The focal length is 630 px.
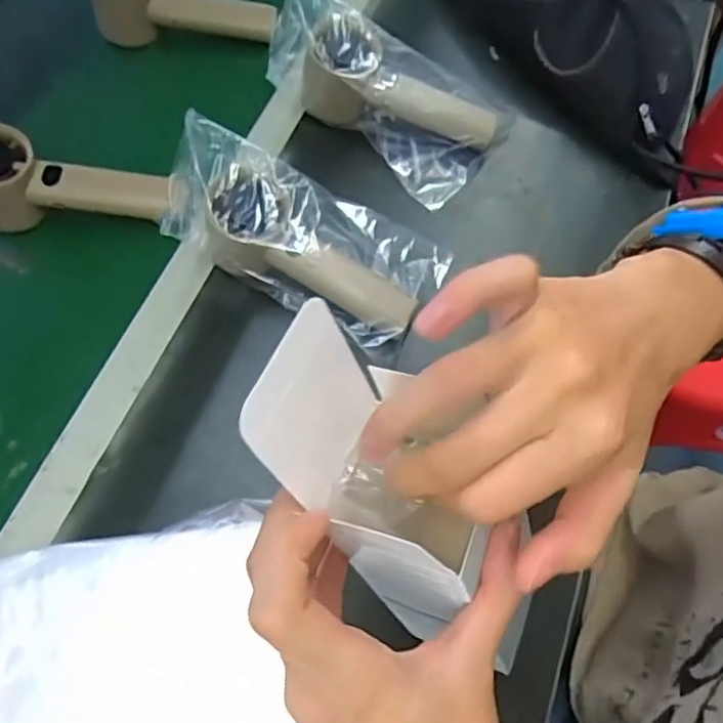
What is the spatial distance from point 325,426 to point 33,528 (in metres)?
0.25

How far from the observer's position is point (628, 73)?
1.624ft

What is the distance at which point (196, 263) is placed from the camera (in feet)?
1.47

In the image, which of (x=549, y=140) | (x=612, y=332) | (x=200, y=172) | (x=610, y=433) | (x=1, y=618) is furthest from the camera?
(x=549, y=140)

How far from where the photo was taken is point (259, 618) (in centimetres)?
18.5

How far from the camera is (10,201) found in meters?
0.45

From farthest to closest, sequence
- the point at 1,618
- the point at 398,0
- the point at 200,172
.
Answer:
the point at 398,0 > the point at 200,172 > the point at 1,618

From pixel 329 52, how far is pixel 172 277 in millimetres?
201

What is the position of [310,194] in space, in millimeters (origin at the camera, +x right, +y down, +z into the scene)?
(-34, -114, 426)

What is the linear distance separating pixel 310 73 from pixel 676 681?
493mm

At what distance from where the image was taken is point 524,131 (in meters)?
0.53

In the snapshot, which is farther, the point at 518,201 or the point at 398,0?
the point at 398,0

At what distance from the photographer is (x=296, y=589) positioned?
188 millimetres

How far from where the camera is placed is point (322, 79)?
504mm

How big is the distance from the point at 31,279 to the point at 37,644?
0.868 feet

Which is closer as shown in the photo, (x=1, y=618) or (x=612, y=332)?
(x=612, y=332)

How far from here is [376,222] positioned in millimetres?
457

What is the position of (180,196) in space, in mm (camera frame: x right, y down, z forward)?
(-124, -114, 430)

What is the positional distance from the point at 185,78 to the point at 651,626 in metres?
0.59

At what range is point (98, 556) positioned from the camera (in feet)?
1.19

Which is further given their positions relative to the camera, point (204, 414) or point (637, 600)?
point (637, 600)

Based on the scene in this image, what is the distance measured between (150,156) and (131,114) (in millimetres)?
43

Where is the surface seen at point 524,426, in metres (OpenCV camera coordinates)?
(0.051, 0.020, 0.196)
